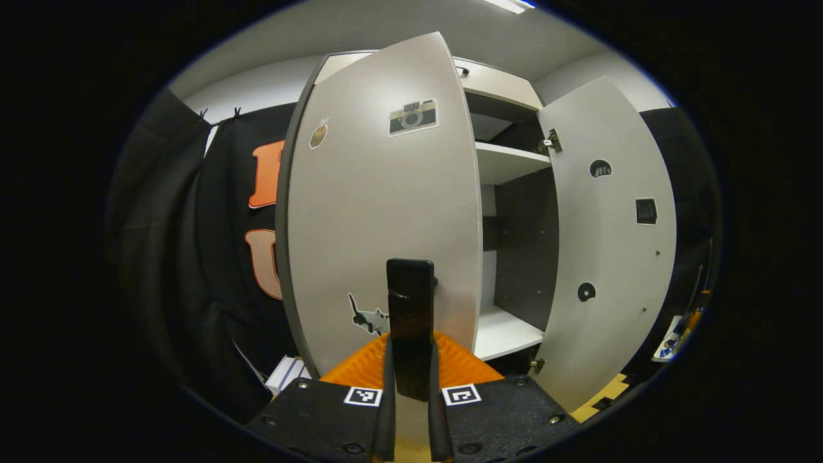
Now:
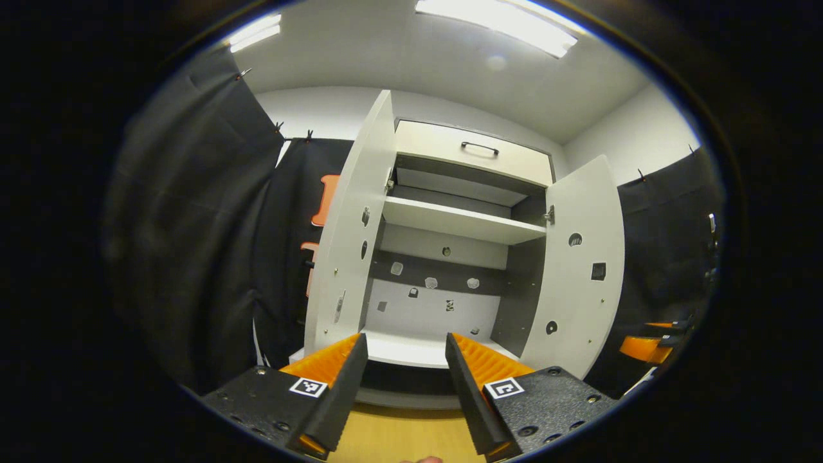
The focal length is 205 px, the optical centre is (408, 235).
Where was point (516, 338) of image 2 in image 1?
[533, 305]
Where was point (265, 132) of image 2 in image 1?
[187, 125]
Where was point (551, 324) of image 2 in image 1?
[586, 287]
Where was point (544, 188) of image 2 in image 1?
[534, 111]
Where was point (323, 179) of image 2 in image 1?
[254, 153]
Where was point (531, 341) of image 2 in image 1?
[557, 311]
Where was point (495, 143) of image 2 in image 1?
[461, 63]
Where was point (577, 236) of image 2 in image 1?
[602, 164]
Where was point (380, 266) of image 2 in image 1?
hidden
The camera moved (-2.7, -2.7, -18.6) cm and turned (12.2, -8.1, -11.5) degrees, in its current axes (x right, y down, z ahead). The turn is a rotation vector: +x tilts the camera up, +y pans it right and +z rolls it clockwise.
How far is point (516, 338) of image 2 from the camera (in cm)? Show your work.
Same point in image 1: (533, 305)
Lens distortion: too large to triangulate
Estimated depth ~ 51.7 cm
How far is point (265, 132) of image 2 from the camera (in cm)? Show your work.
Same point in image 1: (187, 125)
Lens distortion: too large to triangulate
Estimated depth ~ 69.5 cm
